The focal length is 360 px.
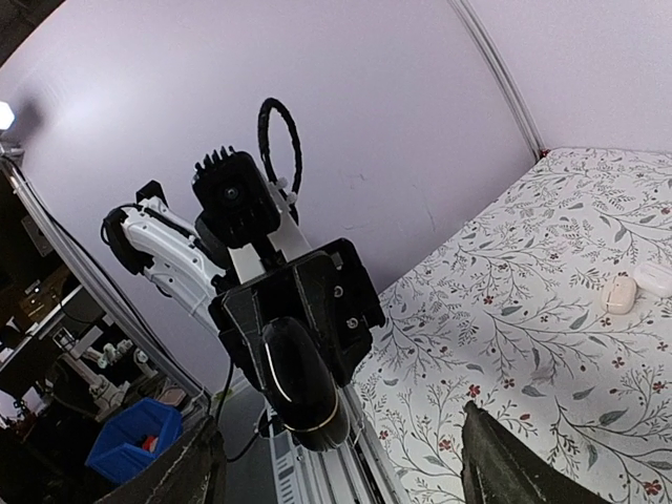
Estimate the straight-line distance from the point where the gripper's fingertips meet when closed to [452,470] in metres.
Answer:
0.316

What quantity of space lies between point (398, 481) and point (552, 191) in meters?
0.592

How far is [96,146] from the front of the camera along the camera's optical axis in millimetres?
584

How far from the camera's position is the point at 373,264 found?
0.786m

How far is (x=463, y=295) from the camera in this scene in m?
0.557

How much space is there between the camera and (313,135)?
27.20 inches

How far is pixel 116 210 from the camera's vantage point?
0.407 metres

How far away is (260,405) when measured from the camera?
631mm

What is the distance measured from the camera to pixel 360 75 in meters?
0.682

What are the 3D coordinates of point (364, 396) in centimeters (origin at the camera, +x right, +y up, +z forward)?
(4.1, -21.8, 50.3)

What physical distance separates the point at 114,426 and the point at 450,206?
99.8cm

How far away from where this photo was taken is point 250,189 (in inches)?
7.30

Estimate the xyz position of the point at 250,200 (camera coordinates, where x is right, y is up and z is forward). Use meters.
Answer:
(-0.047, 0.027, 0.188)

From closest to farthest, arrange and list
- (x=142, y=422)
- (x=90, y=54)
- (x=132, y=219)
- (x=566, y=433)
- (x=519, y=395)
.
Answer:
(x=566, y=433) < (x=519, y=395) < (x=132, y=219) < (x=90, y=54) < (x=142, y=422)

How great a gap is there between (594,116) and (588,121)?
2.5cm

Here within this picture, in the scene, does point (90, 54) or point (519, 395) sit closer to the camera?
point (519, 395)

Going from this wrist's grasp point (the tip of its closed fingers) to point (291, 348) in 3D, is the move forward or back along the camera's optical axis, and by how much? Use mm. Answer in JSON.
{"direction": "forward", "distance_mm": 31}

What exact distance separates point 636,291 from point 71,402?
1621mm

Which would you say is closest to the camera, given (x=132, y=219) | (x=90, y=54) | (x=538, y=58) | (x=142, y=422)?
(x=132, y=219)

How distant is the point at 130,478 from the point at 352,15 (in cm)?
113.1

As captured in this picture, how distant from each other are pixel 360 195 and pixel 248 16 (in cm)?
44.5

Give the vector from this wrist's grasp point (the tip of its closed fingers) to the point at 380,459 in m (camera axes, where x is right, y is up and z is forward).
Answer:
(0.052, -0.206, 0.295)

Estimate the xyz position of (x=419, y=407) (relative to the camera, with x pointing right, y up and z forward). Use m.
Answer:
(0.106, -0.204, 0.426)

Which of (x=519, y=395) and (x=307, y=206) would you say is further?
(x=307, y=206)

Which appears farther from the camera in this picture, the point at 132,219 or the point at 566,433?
the point at 132,219

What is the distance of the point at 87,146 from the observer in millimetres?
579

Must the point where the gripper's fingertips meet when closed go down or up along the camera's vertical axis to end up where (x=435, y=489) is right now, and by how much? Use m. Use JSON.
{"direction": "down", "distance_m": 0.202}
